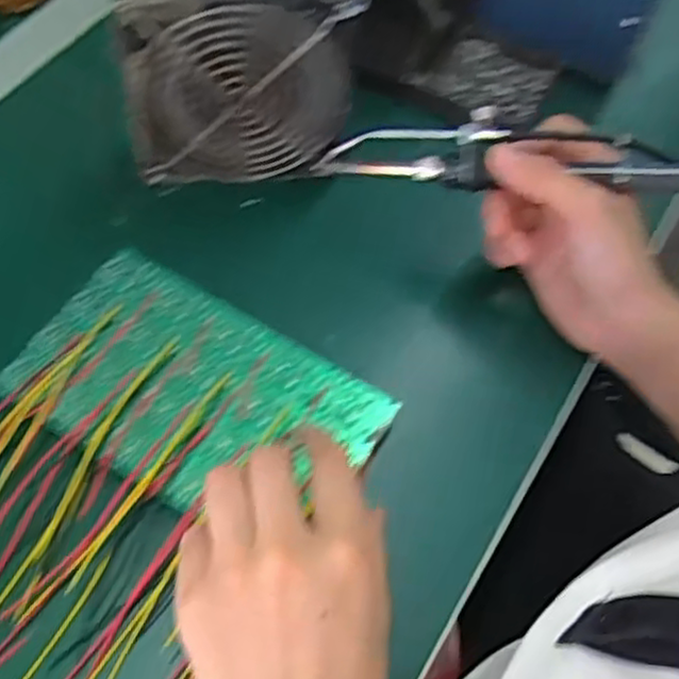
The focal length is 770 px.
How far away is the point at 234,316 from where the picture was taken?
1.316ft

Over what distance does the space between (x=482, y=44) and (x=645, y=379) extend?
0.258 m

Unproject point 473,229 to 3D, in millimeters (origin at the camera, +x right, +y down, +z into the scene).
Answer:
(72, -60, 434)

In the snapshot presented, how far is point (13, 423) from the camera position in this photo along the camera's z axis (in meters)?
0.358

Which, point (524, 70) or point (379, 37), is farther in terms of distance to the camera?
point (524, 70)

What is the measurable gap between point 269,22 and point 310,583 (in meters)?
0.269

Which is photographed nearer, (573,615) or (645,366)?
(573,615)

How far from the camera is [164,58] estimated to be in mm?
388

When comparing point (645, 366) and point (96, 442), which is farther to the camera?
point (645, 366)

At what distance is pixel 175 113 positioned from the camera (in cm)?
42.0

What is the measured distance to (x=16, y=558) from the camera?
340 millimetres

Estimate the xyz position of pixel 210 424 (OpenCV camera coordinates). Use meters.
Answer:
(-0.063, 0.041, 0.368)

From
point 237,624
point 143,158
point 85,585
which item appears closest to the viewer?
point 237,624

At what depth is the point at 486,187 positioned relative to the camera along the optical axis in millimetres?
410

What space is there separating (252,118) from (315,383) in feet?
0.510

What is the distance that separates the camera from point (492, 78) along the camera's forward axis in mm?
532

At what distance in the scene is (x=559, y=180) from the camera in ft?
1.287

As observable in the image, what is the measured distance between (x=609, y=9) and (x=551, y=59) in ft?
0.152

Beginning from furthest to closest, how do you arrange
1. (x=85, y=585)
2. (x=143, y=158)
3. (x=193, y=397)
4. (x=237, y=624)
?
(x=143, y=158) → (x=193, y=397) → (x=85, y=585) → (x=237, y=624)

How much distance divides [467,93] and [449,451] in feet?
0.763

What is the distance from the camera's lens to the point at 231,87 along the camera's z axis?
1.351 ft

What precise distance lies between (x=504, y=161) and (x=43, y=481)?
0.276m

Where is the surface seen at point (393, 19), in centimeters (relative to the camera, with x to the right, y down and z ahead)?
(3.1, -18.8, 47.0)
